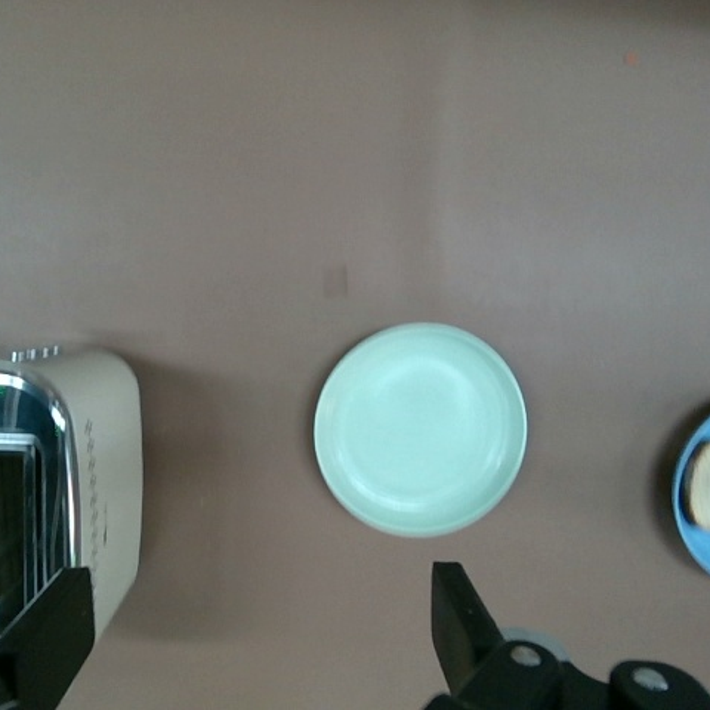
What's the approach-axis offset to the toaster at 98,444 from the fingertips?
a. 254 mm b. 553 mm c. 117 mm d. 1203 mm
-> a
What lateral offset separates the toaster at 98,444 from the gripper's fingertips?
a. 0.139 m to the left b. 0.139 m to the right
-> a
